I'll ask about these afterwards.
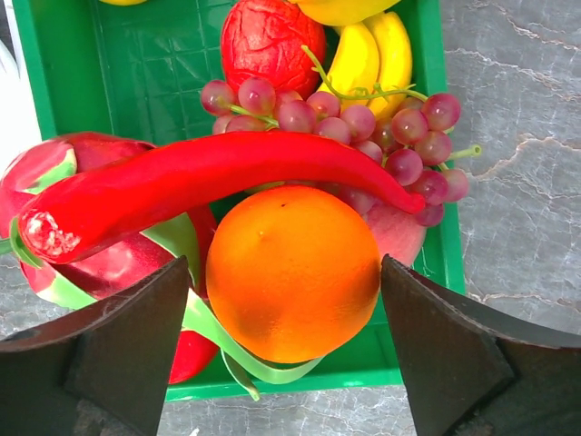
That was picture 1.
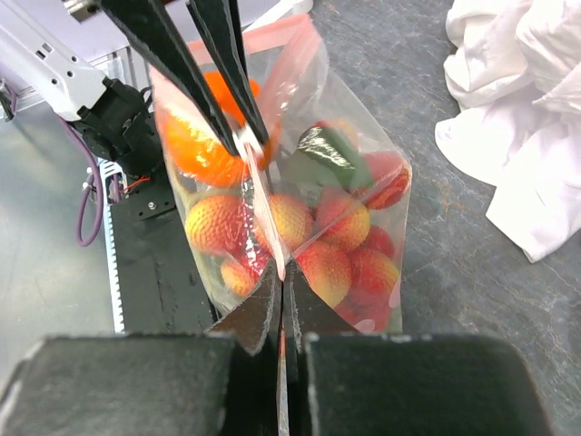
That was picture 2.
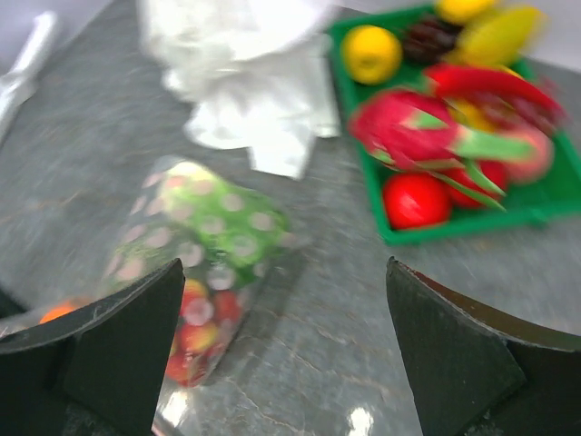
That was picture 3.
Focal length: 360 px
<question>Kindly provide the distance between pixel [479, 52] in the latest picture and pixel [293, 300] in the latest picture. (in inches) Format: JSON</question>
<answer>{"value_in": 15.7}</answer>
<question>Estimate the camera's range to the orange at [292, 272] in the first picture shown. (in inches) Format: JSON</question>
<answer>{"value_in": 5.0}</answer>
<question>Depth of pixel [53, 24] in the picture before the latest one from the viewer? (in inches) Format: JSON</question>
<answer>{"value_in": 24.9}</answer>
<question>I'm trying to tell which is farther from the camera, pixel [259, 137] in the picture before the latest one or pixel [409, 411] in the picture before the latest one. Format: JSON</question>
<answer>{"value": "pixel [259, 137] in the picture before the latest one"}</answer>
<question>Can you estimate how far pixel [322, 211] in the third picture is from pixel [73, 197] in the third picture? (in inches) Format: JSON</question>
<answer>{"value_in": 15.4}</answer>
